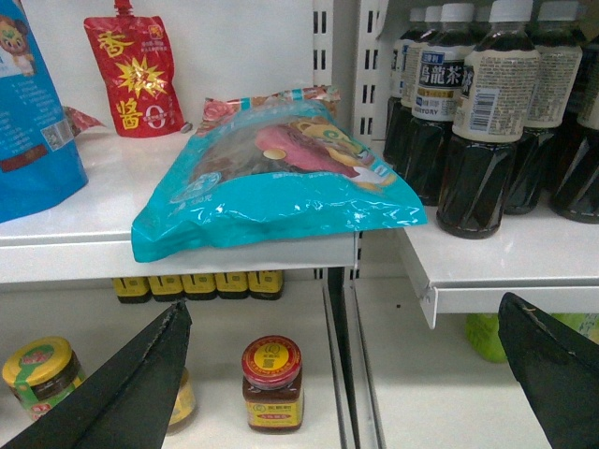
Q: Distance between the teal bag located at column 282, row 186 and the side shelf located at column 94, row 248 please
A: 15.2 cm
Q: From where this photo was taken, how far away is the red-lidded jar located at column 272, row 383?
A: 41.9 cm
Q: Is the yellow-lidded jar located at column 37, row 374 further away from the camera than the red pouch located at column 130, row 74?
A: Nope
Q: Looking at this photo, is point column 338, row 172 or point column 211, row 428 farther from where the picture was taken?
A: Point column 211, row 428
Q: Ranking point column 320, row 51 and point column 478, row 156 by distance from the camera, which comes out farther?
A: Point column 320, row 51
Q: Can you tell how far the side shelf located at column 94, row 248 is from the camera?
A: 28.5 cm
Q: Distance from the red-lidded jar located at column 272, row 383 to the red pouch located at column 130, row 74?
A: 43.6 cm
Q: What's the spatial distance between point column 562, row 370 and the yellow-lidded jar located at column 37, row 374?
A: 50.2 cm
